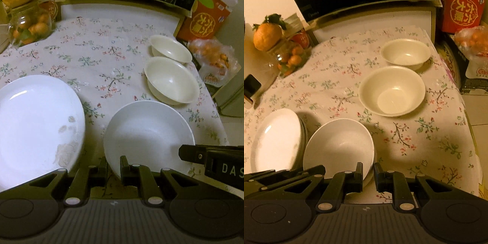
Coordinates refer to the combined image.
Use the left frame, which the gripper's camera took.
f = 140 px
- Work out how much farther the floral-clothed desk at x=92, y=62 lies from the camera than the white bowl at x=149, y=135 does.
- Taking the white bowl at x=149, y=135 as the reference, the floral-clothed desk at x=92, y=62 is farther away by 68 millimeters.
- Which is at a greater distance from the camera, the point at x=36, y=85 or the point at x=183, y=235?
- Comparing the point at x=36, y=85 with the point at x=183, y=235, the object at greater depth is the point at x=36, y=85.
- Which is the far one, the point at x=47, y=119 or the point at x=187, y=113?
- For the point at x=47, y=119 versus the point at x=187, y=113, the deeper object is the point at x=187, y=113.
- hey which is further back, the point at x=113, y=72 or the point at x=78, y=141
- For the point at x=113, y=72 versus the point at x=78, y=141, the deeper object is the point at x=113, y=72.
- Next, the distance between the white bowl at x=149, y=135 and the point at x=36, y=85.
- Taking depth into account, the white bowl at x=149, y=135 and the point at x=36, y=85 are 173 millimeters apart.
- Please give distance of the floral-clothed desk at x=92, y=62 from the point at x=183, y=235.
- Measured in 3D, the distance from the floral-clothed desk at x=92, y=62 to the point at x=183, y=235 is 283 millimeters.
